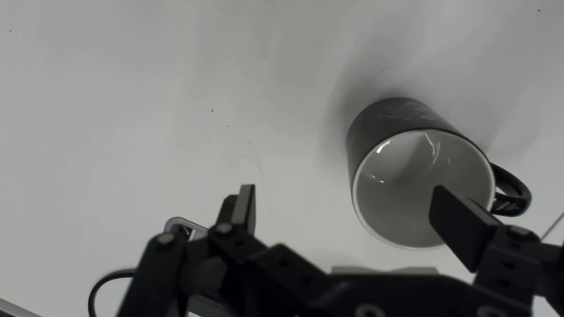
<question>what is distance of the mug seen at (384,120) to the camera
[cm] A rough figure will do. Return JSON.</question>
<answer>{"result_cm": 23}</answer>
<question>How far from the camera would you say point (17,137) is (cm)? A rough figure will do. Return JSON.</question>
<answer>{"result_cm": 36}</answer>
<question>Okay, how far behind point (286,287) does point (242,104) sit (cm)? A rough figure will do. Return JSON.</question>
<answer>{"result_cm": 22}</answer>
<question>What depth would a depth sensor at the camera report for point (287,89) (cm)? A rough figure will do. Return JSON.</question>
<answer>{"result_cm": 29}</answer>
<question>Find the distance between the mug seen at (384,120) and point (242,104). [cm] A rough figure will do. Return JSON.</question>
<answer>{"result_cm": 14}</answer>
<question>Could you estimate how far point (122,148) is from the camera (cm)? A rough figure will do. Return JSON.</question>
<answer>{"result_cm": 34}</answer>
